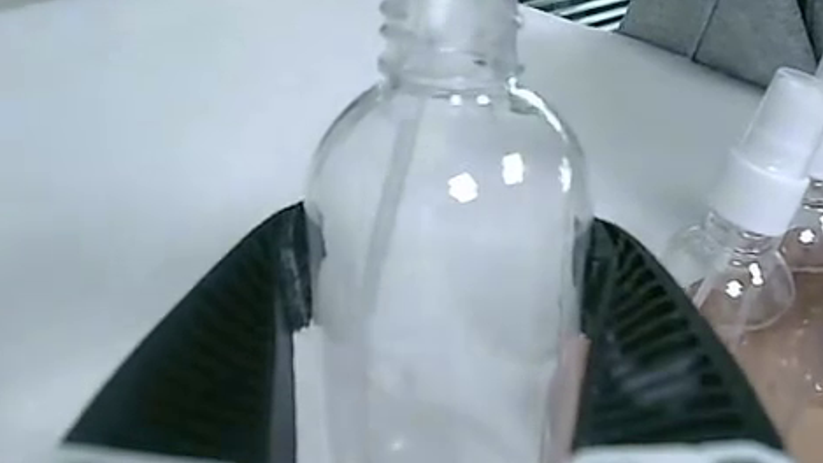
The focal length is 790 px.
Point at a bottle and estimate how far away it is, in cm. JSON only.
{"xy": [448, 202], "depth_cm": 11.7}
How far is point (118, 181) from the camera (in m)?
0.393
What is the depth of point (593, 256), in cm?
12.5
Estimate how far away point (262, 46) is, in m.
0.547
